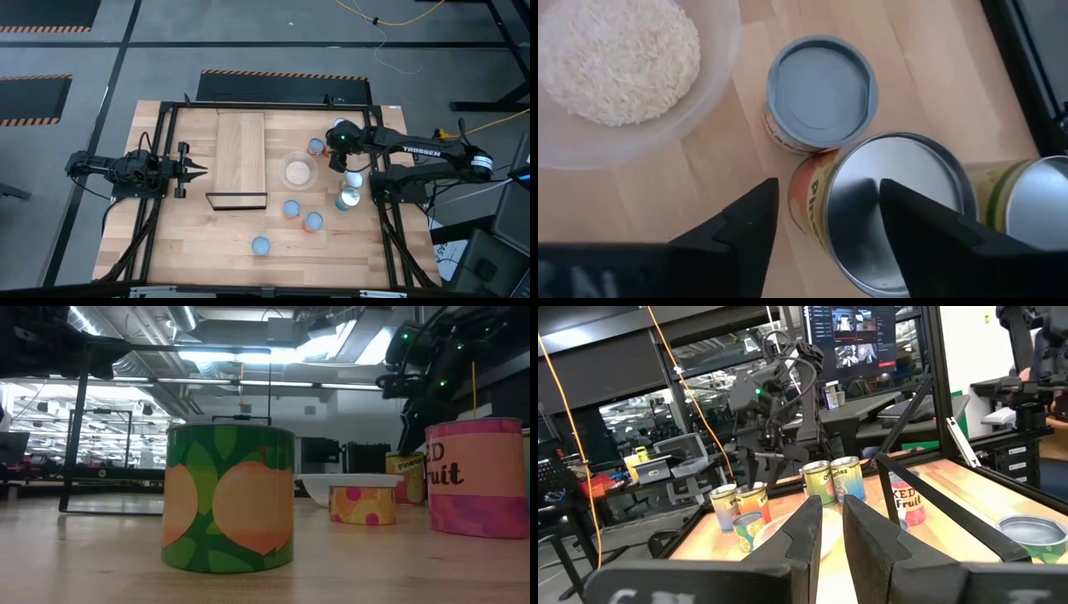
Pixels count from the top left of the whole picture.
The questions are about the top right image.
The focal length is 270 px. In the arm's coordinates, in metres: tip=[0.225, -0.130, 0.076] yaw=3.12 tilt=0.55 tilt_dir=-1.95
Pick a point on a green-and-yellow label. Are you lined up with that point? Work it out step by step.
Green-and-yellow label: pixel (996, 192)
Where the gripper would land: (828, 193)
Error right in the picture: about 0.083 m
Error up in the picture: about 0.001 m
Picture right, in the arm's axes = (cos(yaw), sin(yaw)) = (cos(3.12), sin(3.12)) = (-1.000, 0.022)
Picture up, in the arm's axes = (-sin(yaw), cos(yaw)) = (-0.022, -1.000)
Move = error right * picture right + error up * picture up = 0.083 * (-1.000, 0.022) + 0.001 * (-0.022, -1.000) = (-0.083, 0.001) m
Target = tip + move = (0.225, -0.130) + (-0.083, 0.001) = (0.142, -0.129) m
Distance to move = sqrt((-0.083)^2 + 0.001^2) = 0.083 m
Lined up (within 0.02 m)? 0.083 >= 0.02, so no
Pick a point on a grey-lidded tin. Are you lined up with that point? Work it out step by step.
Grey-lidded tin: pixel (821, 86)
Where the gripper would land: (828, 193)
Error right in the picture: about 0.006 m, ignoring height (the point only appears left of the landing spot because of the viewpoint)
Error up in the picture: about 0.058 m
Picture right, in the arm's axes = (cos(yaw), sin(yaw)) = (cos(3.12), sin(3.12)) = (-1.000, 0.022)
Picture up, in the arm's axes = (-sin(yaw), cos(yaw)) = (-0.022, -1.000)
Move = error right * picture right + error up * picture up = 0.006 * (-1.000, 0.022) + 0.058 * (-0.022, -1.000) = (-0.007, -0.058) m
Target = tip + move = (0.225, -0.130) + (-0.007, -0.058) = (0.218, -0.188) m
Distance to move = sqrt((-0.007)^2 + (-0.058)^2) = 0.058 m
Lined up (within 0.02 m)? 0.058 >= 0.02, so no
